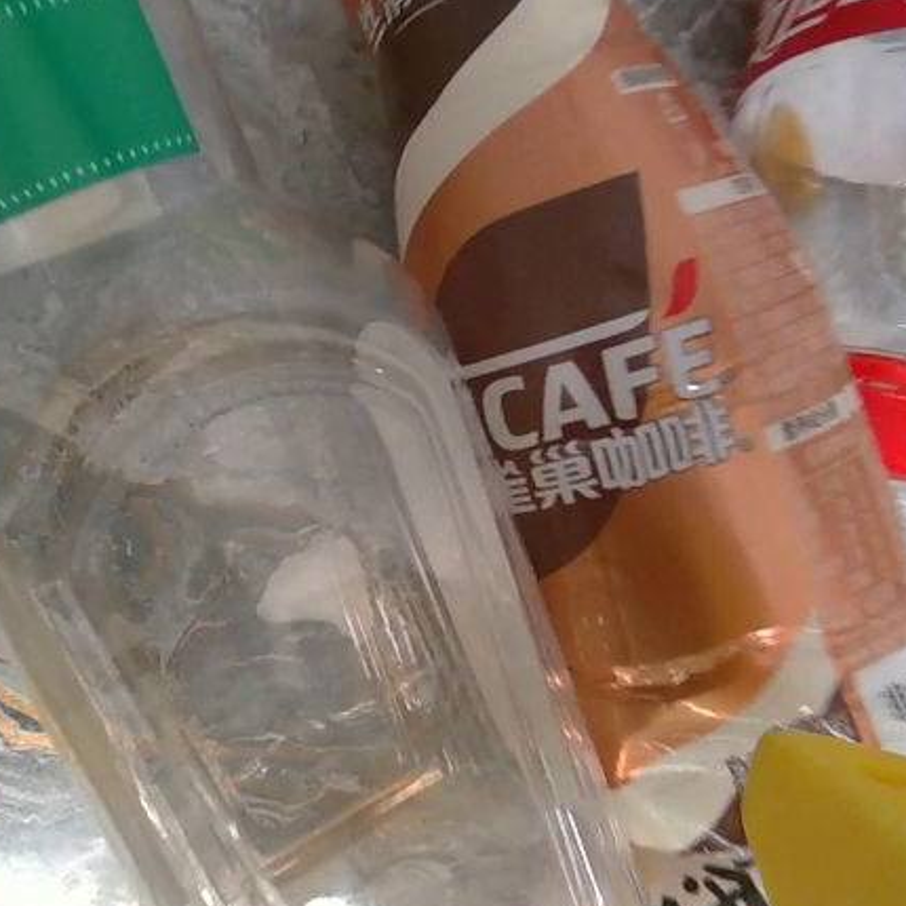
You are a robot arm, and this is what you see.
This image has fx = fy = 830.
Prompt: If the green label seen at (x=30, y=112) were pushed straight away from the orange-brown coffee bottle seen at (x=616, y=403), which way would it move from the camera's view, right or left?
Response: left

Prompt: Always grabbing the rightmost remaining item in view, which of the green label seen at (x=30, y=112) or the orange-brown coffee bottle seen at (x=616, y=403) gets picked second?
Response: the green label

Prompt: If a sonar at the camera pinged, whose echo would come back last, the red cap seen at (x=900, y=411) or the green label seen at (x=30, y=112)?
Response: the red cap

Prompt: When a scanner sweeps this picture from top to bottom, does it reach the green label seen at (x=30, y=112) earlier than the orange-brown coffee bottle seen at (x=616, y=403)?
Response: yes

